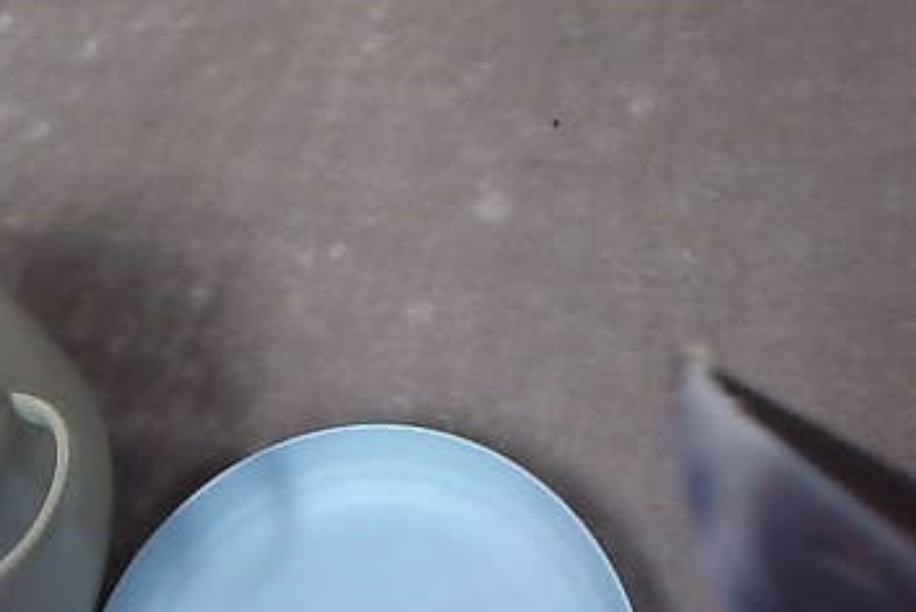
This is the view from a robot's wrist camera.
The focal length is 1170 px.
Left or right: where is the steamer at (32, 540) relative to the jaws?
Left
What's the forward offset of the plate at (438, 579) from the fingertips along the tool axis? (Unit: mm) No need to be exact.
About 231 mm
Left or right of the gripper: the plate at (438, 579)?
Right
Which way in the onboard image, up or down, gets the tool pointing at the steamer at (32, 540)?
Down
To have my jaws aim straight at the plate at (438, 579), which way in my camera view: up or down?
Down
